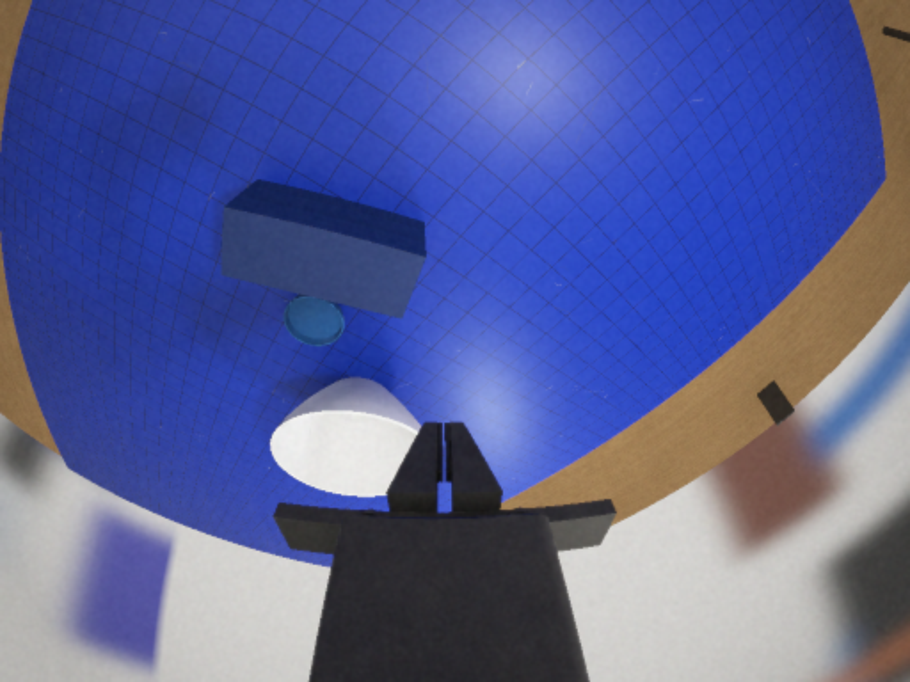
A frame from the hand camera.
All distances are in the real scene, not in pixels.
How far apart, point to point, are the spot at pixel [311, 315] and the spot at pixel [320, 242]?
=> 120 mm
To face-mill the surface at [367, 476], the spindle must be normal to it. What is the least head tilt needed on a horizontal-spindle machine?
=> 26 deg
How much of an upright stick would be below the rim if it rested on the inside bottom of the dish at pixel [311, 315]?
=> 7 mm
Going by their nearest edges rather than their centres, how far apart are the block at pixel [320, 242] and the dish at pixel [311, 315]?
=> 36 mm
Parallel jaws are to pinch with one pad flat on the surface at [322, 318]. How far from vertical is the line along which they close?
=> 0 deg
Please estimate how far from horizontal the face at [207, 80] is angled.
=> 0 deg
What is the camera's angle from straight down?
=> 42 deg
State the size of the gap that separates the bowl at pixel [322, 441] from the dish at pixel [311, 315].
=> 41 mm
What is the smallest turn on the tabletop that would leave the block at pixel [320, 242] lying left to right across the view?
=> 22 deg
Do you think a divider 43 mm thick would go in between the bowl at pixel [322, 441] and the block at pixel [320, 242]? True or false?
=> True
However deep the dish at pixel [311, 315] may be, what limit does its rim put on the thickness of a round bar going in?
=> 54 mm
